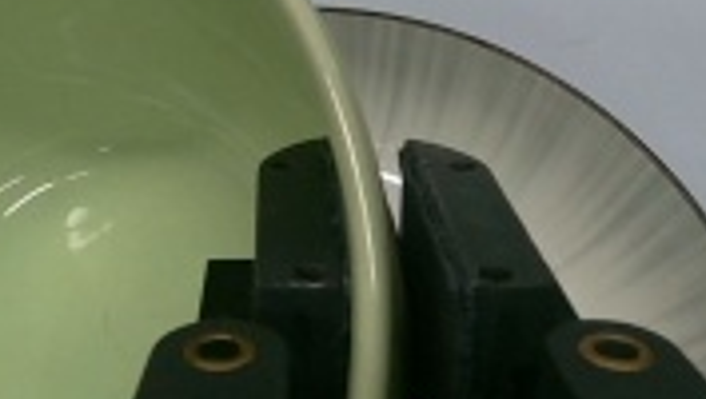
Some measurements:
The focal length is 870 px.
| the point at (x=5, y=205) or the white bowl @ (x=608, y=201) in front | The point at (x=5, y=205) |
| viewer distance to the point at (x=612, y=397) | 65 millimeters |
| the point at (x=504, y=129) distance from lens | 188 millimeters |
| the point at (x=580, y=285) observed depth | 181 millimeters |
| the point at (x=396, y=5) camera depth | 225 millimeters |
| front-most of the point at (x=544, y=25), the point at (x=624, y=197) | The point at (x=624, y=197) |
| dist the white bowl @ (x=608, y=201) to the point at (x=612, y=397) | 118 millimeters |
